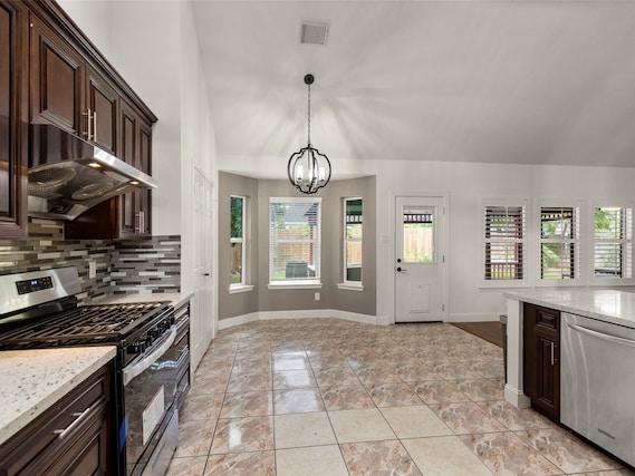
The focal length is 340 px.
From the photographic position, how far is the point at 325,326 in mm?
5014

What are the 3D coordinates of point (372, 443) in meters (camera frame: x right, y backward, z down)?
(0.35, -2.20, 1.33)

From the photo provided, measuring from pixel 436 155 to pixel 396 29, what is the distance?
7.46 feet

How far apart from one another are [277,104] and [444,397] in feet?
11.9

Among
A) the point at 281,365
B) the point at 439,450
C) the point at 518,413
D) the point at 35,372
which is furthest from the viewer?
the point at 281,365

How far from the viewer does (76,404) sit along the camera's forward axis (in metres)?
1.11

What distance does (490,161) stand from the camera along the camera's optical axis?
541 cm

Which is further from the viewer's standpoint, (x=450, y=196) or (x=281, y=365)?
(x=450, y=196)

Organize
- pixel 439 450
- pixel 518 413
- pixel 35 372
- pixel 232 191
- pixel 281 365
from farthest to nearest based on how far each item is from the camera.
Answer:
pixel 232 191 → pixel 281 365 → pixel 518 413 → pixel 439 450 → pixel 35 372

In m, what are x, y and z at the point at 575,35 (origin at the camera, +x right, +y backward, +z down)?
(2.63, -3.56, -2.08)

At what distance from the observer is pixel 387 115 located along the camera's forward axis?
14.6 feet

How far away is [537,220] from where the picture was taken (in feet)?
18.3

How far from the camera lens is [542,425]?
244 centimetres

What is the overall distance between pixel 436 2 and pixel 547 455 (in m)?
3.66

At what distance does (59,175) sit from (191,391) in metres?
2.10

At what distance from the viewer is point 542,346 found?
2487 mm

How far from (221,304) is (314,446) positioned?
118 inches

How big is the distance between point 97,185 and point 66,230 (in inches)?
23.9

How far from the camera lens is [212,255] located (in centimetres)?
423

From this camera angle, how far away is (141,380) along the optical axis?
5.14ft

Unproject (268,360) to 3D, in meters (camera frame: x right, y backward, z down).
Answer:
(-0.54, -3.60, 1.32)

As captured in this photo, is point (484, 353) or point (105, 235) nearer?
point (105, 235)

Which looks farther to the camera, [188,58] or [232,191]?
[232,191]
